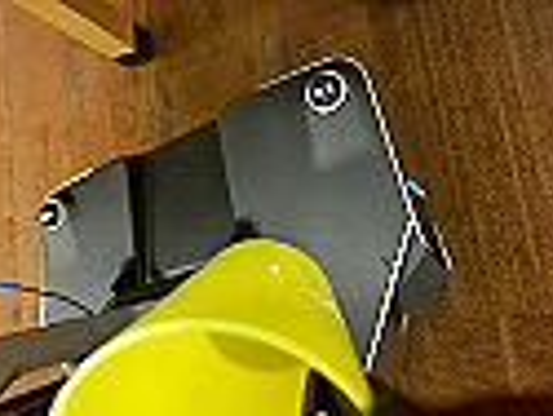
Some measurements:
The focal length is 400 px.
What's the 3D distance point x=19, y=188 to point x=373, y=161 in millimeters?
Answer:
1160 mm
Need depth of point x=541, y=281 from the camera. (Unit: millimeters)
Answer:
655 mm
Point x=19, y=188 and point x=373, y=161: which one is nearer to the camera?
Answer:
point x=373, y=161
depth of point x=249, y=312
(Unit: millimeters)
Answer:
112 mm
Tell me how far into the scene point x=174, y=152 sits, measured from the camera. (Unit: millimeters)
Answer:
690 mm
